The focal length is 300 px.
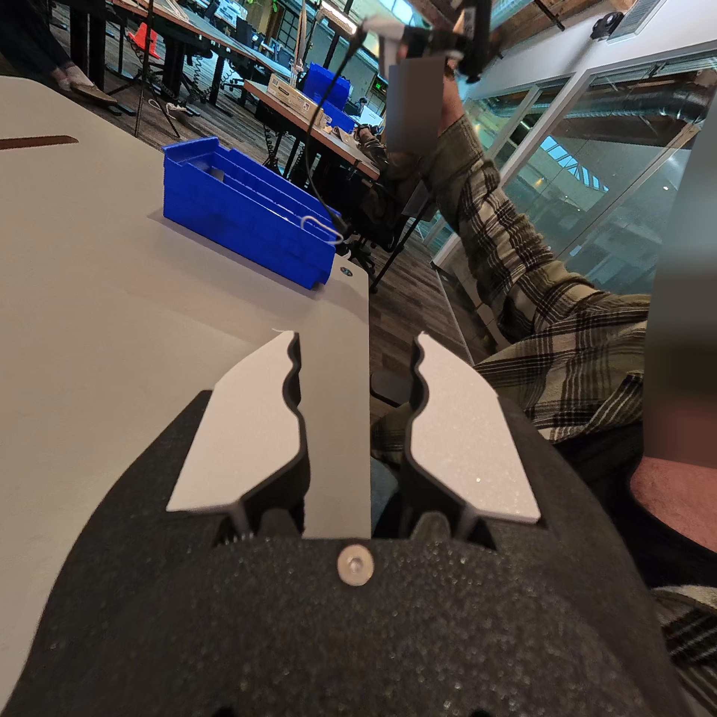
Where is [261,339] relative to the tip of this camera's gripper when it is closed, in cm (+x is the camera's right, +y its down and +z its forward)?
(-13.3, -1.7, 27.3)

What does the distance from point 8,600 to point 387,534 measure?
0.382 metres

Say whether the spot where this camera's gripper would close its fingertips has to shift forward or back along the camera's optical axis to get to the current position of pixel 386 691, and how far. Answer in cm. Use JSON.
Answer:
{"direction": "back", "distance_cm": 10.6}

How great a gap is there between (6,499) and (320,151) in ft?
6.049

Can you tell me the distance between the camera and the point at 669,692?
0.134ft

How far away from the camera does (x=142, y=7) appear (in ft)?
6.871

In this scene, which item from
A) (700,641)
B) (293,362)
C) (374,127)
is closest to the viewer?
(293,362)

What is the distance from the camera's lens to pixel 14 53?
1906mm

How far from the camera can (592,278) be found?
285.3cm

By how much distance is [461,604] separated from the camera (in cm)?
4.5

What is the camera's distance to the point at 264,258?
53.5cm

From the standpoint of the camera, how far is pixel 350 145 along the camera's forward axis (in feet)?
5.952

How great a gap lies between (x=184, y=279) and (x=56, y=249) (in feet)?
0.417

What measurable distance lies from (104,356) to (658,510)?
50.7 centimetres

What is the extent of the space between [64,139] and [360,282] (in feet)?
1.878

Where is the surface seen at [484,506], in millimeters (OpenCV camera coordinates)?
(26, 31, 62)

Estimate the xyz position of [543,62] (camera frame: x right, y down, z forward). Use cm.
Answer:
(239.7, -382.9, 389.7)

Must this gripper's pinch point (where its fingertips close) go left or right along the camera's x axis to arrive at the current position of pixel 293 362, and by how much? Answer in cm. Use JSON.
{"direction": "left", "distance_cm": 2.1}

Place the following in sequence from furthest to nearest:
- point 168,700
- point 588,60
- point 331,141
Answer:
point 588,60 → point 331,141 → point 168,700

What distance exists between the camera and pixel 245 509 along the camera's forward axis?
2.45 inches

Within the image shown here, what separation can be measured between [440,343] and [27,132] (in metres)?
2.556

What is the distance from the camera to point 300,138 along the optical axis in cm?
156.2

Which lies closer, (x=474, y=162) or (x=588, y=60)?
(x=474, y=162)

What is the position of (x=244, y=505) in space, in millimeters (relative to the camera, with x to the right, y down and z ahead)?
(-23, 30, 62)

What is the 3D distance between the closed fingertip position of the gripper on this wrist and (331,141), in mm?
1763

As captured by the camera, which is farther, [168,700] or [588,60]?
[588,60]

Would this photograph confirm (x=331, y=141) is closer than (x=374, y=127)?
Yes
